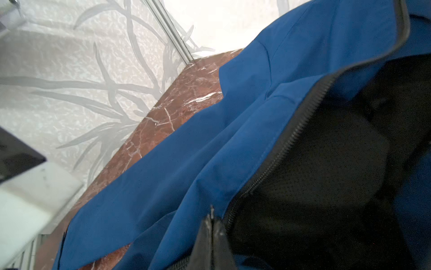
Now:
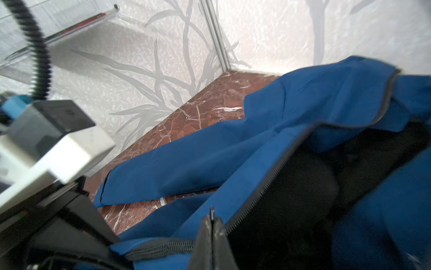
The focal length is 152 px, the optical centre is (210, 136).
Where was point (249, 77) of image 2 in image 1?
[215, 59]
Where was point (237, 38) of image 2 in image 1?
[191, 21]
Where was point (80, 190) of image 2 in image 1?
moved
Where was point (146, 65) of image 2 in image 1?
[90, 76]
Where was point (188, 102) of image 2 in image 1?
[155, 107]
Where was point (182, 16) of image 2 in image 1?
[120, 9]
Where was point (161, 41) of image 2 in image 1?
[101, 43]
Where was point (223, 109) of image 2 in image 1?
[194, 100]
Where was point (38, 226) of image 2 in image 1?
moved
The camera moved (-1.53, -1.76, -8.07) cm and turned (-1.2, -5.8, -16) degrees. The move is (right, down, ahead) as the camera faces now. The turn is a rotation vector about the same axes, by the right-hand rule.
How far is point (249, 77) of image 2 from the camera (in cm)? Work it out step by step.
In image 1: (215, 59)
Lens distortion: small, but non-square pixels can throw off triangulation
Estimated depth ≈ 55.7 cm
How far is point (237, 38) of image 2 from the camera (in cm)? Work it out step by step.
In image 1: (191, 21)
Lens distortion: small, but non-square pixels can throw off triangulation
Estimated depth ≈ 58.3 cm
